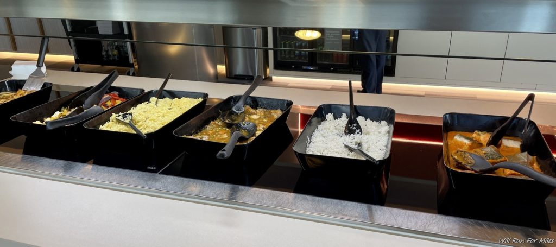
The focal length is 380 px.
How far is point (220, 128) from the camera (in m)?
1.036
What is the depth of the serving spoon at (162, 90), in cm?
119.7
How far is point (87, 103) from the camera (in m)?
1.165
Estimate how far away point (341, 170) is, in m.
0.824
